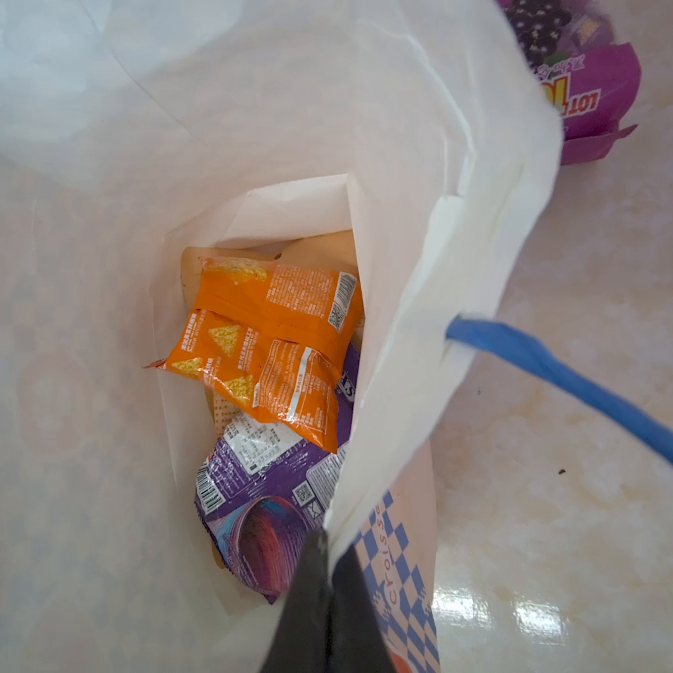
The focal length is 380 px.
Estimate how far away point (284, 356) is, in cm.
25.1
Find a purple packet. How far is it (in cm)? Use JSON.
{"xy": [266, 478], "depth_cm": 26.7}
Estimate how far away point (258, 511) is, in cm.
26.5
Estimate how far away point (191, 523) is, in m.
0.285
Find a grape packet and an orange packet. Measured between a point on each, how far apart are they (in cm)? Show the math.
Grape packet: at (588, 71), depth: about 26.0 cm
Orange packet: at (273, 318), depth: about 25.8 cm
Difference across the image: about 27.0 cm
Depth difference = 26.0 - 25.8 = 0.2 cm
Straight-line distance = sqrt(difference across the image^2 + depth difference^2) = sqrt(27.0^2 + 0.2^2) = 27.0 cm
